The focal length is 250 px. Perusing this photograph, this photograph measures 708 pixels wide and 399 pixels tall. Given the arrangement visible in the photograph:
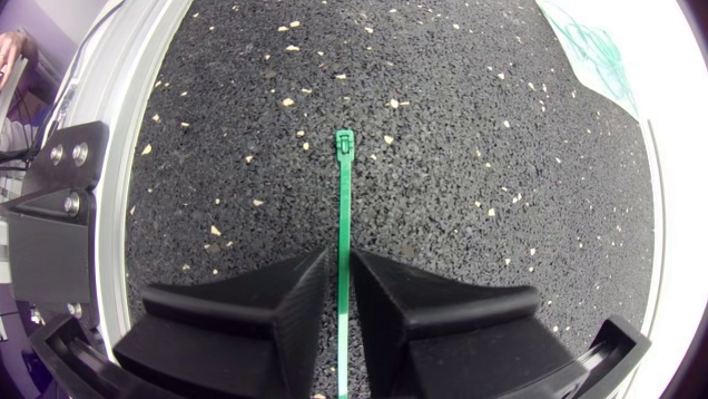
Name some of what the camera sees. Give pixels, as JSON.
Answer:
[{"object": "single green cable tie", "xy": [344, 200]}]

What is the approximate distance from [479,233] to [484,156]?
44mm

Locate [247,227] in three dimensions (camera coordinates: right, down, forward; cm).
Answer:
(-5.1, 1.4, 11.4)

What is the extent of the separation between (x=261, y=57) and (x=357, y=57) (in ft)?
0.191

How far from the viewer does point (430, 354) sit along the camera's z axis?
0.038m

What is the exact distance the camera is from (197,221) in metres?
0.111

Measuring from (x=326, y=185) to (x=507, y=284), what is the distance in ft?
0.387

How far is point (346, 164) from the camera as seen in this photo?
0.400ft

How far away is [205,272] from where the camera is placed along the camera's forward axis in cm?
10.8

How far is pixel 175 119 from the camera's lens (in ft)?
0.381

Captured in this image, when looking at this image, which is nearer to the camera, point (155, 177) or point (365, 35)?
point (155, 177)

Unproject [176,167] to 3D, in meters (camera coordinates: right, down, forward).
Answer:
(-0.097, -0.016, 0.113)

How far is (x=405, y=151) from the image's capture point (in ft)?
0.415

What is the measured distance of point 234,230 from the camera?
0.370 ft

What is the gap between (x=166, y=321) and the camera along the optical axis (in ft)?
0.118

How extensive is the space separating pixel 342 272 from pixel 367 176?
1.85 inches
